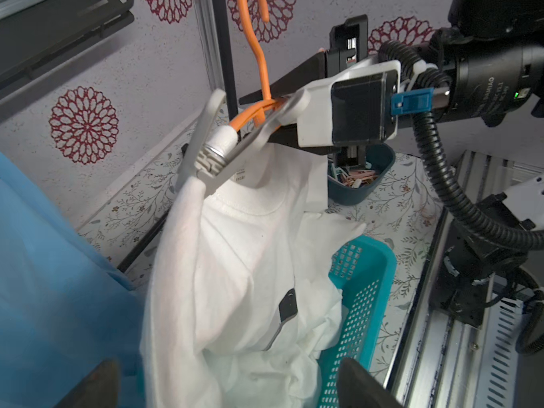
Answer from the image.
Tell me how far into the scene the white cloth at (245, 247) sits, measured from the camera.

19.1 cm

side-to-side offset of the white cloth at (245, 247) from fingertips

right 0.8 cm

